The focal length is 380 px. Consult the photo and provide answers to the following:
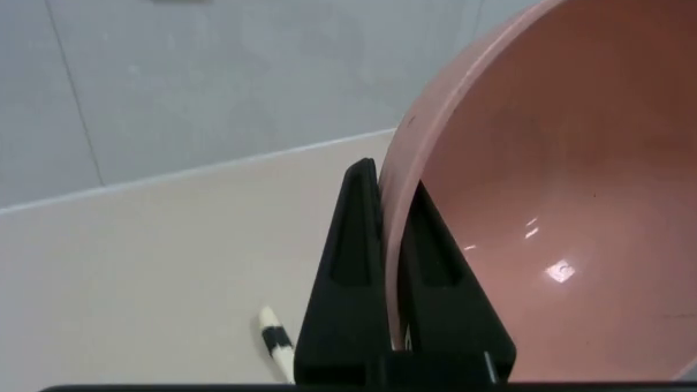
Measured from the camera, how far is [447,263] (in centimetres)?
8.2

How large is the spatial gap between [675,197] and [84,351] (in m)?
0.475

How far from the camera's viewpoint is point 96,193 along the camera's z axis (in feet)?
1.903

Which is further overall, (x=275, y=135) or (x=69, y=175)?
(x=275, y=135)

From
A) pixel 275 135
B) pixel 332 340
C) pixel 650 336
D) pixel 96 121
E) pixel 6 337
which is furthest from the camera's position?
pixel 275 135

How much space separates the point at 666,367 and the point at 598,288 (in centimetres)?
3.4

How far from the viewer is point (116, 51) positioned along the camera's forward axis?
19.07 inches

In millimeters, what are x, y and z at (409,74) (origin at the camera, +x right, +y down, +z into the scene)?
(131, -262, 811)

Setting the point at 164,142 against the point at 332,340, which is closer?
the point at 332,340

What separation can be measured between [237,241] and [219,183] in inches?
6.29

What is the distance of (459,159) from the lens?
5.56 inches

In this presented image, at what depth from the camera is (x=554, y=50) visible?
124mm

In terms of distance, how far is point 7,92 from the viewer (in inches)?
17.54

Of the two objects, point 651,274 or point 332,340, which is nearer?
point 332,340

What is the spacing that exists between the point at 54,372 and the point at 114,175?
0.308 metres

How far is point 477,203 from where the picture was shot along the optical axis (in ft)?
0.503

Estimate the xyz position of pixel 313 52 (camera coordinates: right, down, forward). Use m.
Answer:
(-0.059, -0.246, 0.647)

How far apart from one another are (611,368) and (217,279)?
0.418m

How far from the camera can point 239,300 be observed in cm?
44.1

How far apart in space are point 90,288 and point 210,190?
0.780 feet

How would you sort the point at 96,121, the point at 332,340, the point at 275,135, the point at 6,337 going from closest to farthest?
1. the point at 332,340
2. the point at 6,337
3. the point at 96,121
4. the point at 275,135

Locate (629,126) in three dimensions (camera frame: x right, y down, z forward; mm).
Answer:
(111, -27, 146)

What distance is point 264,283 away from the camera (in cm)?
46.8
